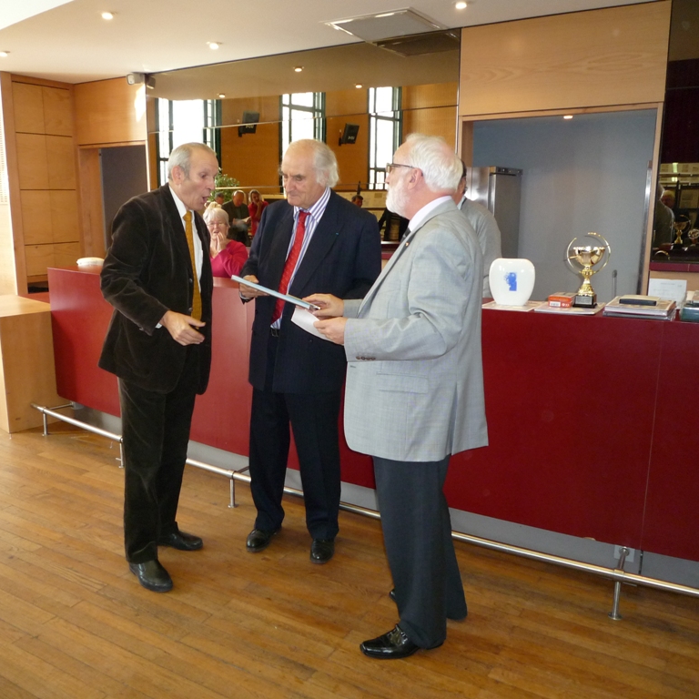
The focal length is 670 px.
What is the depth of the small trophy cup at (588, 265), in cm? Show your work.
Edge pixels: (596, 232), (574, 306)
True size ≈ 29.8 cm
Size in the image = sqrt((596 - 574)^2 + (306 - 232)^2) = 77 px
Distance = focal length * true size / size in the image = 670 * 29.8 / 77 = 259.3 cm
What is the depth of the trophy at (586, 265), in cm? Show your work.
Edge pixels: (595, 232), (574, 306)
True size ≈ 29.6 cm
Size in the image = sqrt((595 - 574)^2 + (306 - 232)^2) = 77 px
Distance = focal length * true size / size in the image = 670 * 29.6 / 77 = 257.6 cm
